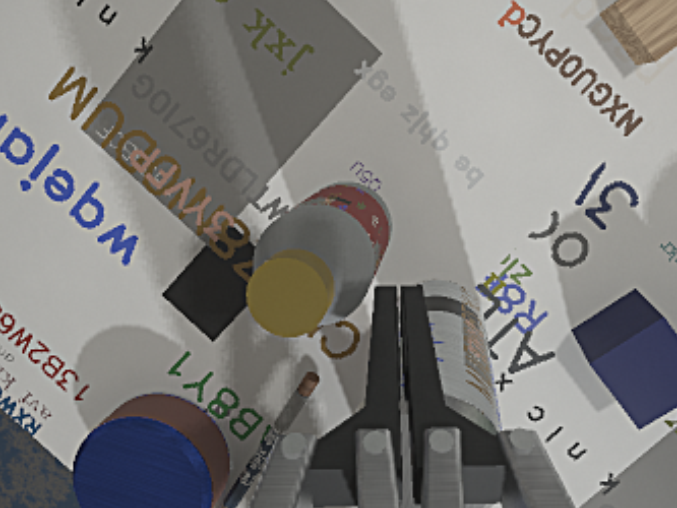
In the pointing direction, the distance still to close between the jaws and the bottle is 5.4 centimeters.
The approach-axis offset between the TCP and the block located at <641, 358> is 7.8 centimeters.
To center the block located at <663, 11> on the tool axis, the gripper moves 12.9 centimeters right and 4.6 centimeters up.
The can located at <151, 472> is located 25.3 centimeters from the end effector's fingertips.
